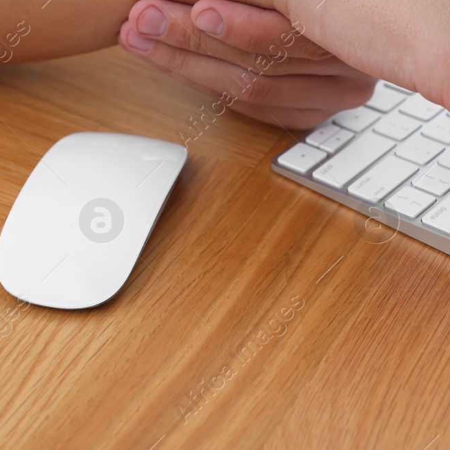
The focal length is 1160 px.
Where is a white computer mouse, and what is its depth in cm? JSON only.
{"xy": [86, 219], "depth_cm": 49.9}
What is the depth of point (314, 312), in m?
0.477
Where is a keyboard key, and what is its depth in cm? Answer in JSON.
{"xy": [382, 179], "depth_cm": 52.8}
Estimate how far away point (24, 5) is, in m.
0.582
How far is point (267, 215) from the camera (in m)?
0.525
